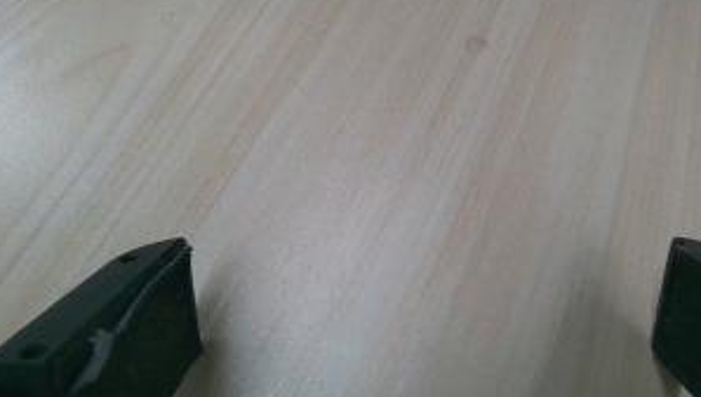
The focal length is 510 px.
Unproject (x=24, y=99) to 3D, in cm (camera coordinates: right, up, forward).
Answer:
(-8.4, 2.5, 13.6)

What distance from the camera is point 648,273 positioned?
106mm

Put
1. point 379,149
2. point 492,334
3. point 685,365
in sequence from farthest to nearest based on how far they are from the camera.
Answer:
point 379,149 → point 492,334 → point 685,365

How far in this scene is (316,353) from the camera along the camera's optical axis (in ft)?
0.329

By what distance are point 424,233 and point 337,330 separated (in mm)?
29

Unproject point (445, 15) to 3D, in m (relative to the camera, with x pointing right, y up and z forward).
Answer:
(0.027, 0.052, 0.146)

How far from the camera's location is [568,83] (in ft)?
0.435

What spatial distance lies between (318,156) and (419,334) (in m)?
0.049

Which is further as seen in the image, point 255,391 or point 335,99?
point 335,99

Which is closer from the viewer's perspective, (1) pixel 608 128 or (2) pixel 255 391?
(2) pixel 255 391

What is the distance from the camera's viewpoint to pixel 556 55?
13.8cm

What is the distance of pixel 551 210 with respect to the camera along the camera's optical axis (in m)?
0.114

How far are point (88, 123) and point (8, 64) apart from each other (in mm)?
33

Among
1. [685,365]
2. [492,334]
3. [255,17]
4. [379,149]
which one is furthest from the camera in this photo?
[255,17]

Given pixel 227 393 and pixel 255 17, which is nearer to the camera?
pixel 227 393

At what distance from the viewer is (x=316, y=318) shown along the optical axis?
104 mm

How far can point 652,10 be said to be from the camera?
146 millimetres

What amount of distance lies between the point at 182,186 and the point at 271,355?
1.82 inches

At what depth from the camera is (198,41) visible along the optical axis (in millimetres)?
144

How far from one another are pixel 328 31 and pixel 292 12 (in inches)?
0.50

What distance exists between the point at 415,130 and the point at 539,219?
0.037m

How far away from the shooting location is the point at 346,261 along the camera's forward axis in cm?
11.0

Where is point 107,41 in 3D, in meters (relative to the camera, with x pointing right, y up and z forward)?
(-0.067, 0.043, 0.146)
